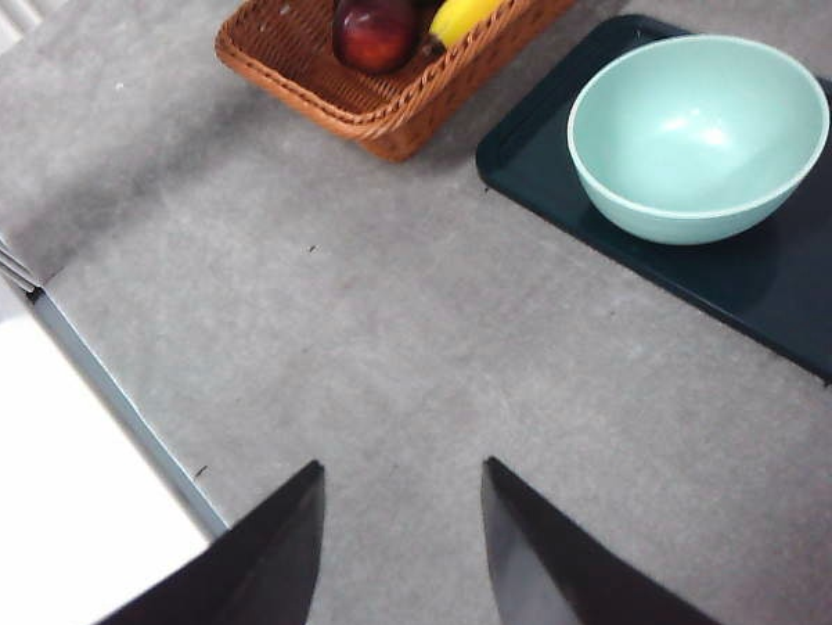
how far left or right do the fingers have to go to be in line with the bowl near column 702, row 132 right: 178 mm
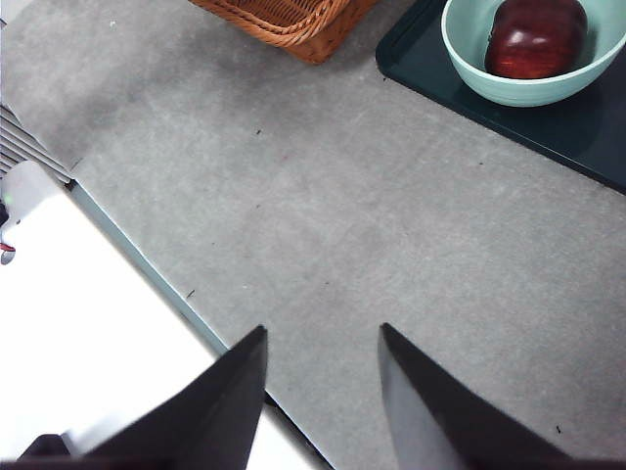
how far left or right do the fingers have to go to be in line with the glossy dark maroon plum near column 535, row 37 right: 141 mm
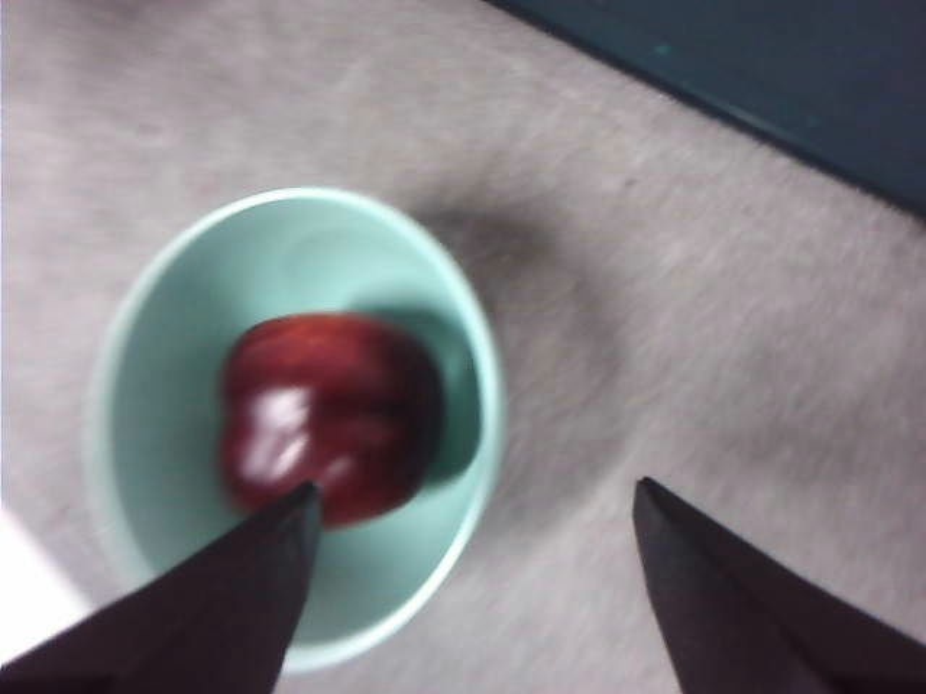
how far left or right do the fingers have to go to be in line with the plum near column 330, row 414 left: 38 mm
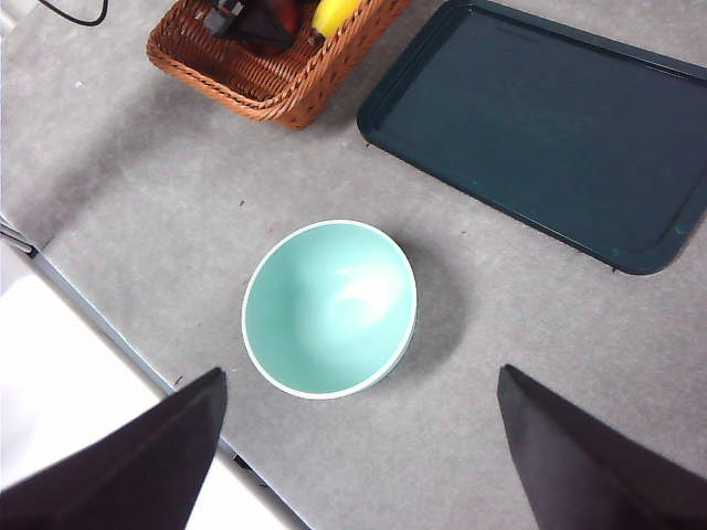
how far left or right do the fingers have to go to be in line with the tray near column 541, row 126 right: 137 mm
